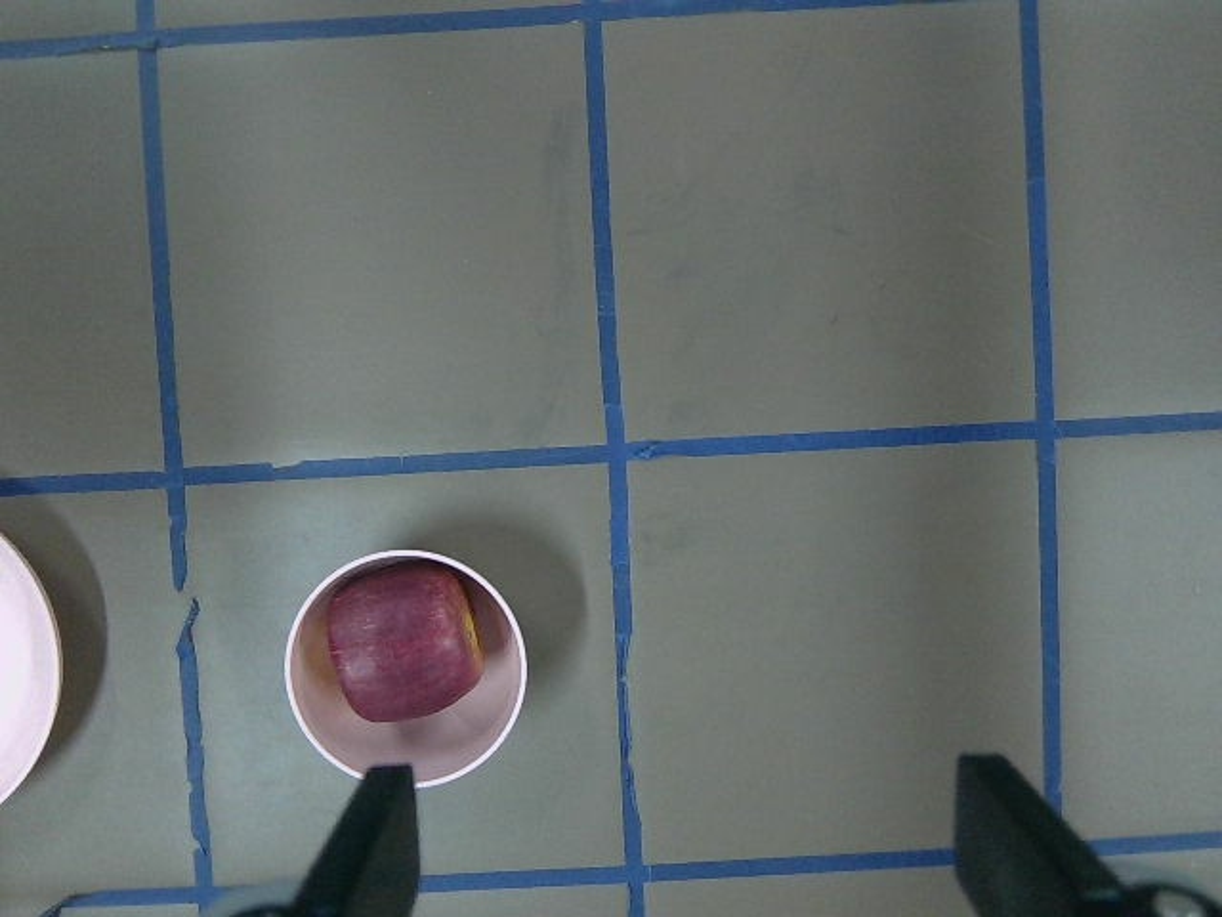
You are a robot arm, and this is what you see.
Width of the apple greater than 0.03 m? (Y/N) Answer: Y.
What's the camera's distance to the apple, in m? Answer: 0.444 m.
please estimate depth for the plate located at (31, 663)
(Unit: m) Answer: 0.487 m.
